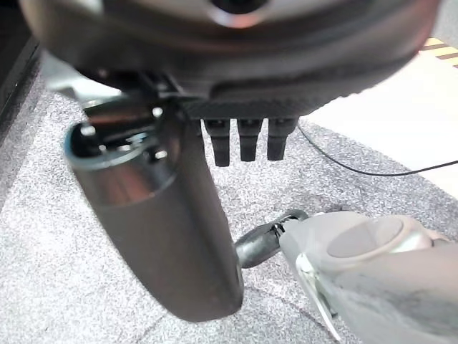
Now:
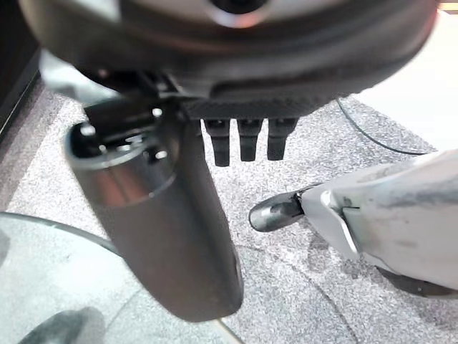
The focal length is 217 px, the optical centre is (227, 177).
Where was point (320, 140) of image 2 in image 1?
[289, 166]
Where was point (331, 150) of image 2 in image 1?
[301, 175]
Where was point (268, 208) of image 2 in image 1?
[249, 243]
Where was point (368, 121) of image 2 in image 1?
[330, 143]
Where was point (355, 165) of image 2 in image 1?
[325, 186]
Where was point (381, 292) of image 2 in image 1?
hidden
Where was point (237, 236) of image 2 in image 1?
hidden
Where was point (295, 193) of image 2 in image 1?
[273, 224]
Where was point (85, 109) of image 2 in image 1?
on the gripper
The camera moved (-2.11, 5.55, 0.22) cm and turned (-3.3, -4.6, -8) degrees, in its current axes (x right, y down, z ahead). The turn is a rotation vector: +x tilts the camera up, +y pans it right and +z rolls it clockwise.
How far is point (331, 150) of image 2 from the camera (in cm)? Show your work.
Same point in image 1: (301, 175)
Lens distortion: small
Without the rotation = (301, 175) rotated by (3.3, 4.6, 8) degrees = (321, 174)
Shift in y = 174 - 150 = 24 px
Pixels from centre = 174 - 177 = -3 px
Depth = (focal length · move down - pixels from centre · move ahead) / shift = (217 · 5.55 - (-3) · 0.22) / 24 = (1204.35 - (-0.66)) / 24 = 1205.01 / 24 = 50.2 cm
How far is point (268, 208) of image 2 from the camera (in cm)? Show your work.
Same point in image 1: (249, 243)
Lens distortion: small
Without the rotation = (249, 243) rotated by (3.3, 4.6, 8) degrees = (258, 234)
Shift in y = 234 - 208 = 26 px
Pixels from centre = 234 - 177 = 57 px
Depth = (focal length · move down - pixels from centre · move ahead) / shift = (217 · 5.55 - 57 · 0.22) / 26 = (1204.35 - 12.54) / 26 = 1191.81 / 26 = 45.8 cm
